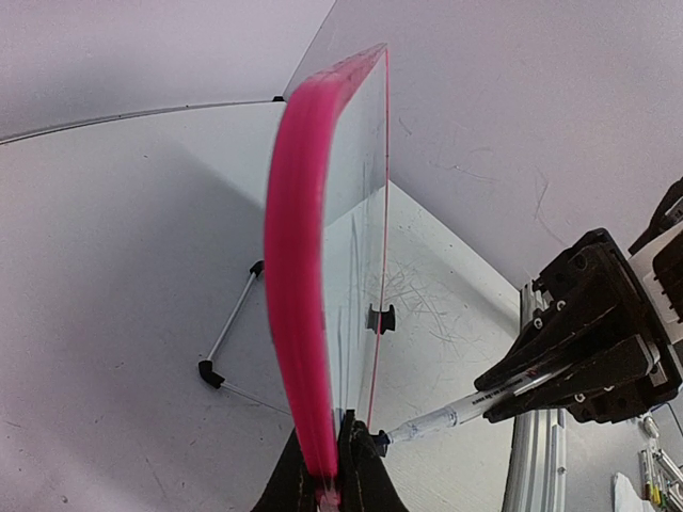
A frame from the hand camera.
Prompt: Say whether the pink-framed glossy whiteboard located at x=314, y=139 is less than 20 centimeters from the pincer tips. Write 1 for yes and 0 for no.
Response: 1

